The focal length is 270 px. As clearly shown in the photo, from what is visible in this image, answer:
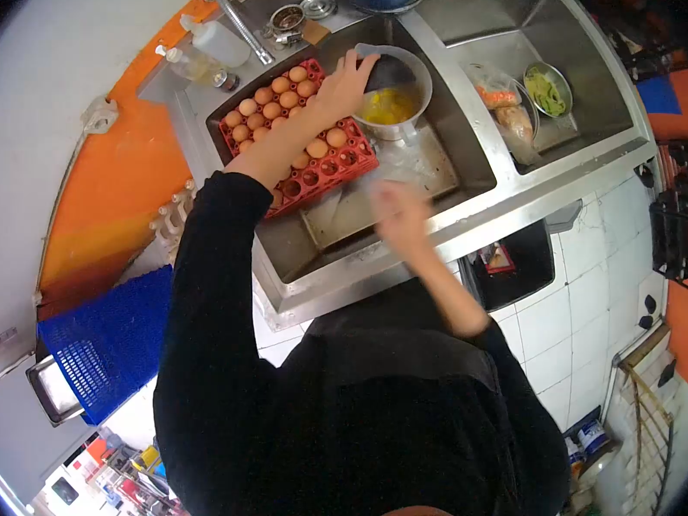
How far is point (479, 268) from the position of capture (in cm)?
100.7

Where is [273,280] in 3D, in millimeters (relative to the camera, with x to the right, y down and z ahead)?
(-155, 50, 568)

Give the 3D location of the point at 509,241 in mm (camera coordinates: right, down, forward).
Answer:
(701, -74, 965)

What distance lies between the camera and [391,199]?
0.789 metres

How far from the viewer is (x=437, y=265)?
1.312 feet

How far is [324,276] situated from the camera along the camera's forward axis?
0.553m

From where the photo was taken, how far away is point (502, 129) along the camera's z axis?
1.766 ft

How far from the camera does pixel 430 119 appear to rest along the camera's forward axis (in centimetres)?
67.6

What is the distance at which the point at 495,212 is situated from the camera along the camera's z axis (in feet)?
1.514

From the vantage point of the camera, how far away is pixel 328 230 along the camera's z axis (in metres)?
0.817

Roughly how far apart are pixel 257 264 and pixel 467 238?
43.7cm

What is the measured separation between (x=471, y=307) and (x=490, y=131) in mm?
335

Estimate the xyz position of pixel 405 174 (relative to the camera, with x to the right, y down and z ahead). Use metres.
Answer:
(0.184, -0.250, 0.761)

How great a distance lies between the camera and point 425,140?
0.710 metres
